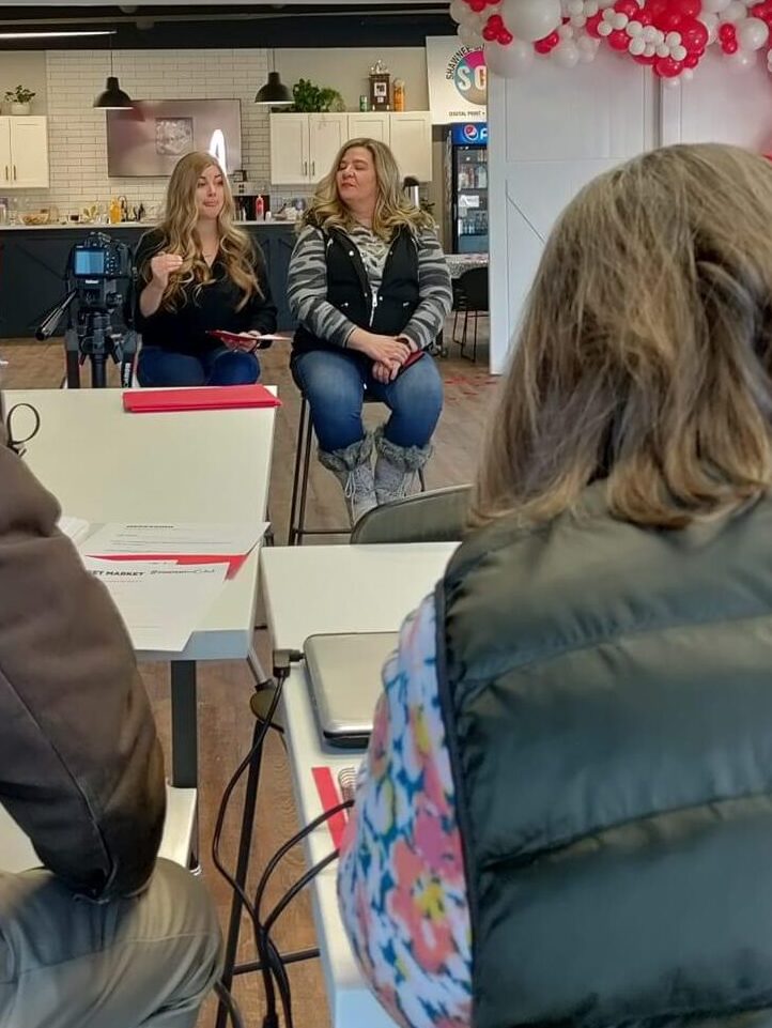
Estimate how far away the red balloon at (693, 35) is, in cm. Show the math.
Edge pixels: (695, 19), (695, 54)
Real span ≈ 20.0 cm
Span in the image = 54 − 19 = 35 px
Focal length ≈ 1210 px
Depth = focal length × real span / span in the image = 1210 × 20.0 / 35 = 691.4 cm
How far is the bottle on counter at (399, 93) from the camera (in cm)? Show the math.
Edge pixels: (399, 79), (398, 112)
Real span ≈ 30.6 cm
Span in the image = √((399 − 398)² + (112 − 79)²) = 33 px
Depth = focal length × real span / span in the image = 1210 × 30.6 / 33 = 1122.0 cm
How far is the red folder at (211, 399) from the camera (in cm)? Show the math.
Edge pixels: (122, 403), (278, 396)
Real span ≈ 33.4 cm
Span in the image = √((278 − 122)² + (403 − 396)²) = 156 px
Depth = focal length × real span / span in the image = 1210 × 33.4 / 156 = 259.1 cm
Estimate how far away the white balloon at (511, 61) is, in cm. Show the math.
Edge pixels: (483, 54), (533, 54)
Real span ≈ 28.6 cm
Span in the image = 533 − 483 = 50 px
Depth = focal length × real span / span in the image = 1210 × 28.6 / 50 = 692.1 cm
